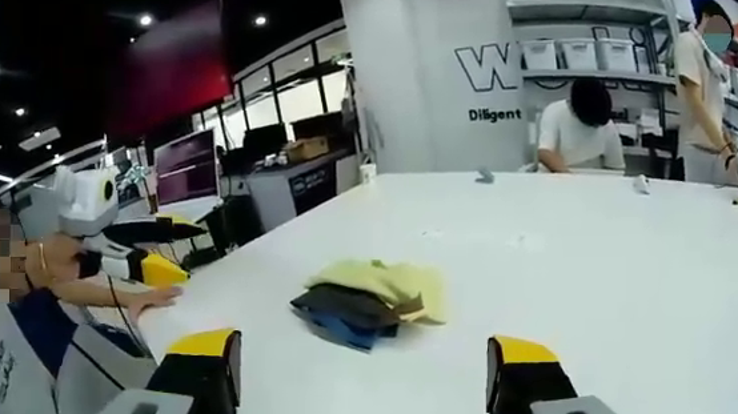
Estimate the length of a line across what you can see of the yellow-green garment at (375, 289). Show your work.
Physical size: about 22.7 cm
Edges: (308, 281), (442, 297)
Size in pixels = sqrt((442 - 308)^2 + (297 - 281)^2) = 135 px
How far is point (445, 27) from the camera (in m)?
2.269
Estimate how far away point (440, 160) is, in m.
2.819
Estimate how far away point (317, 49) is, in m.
3.699
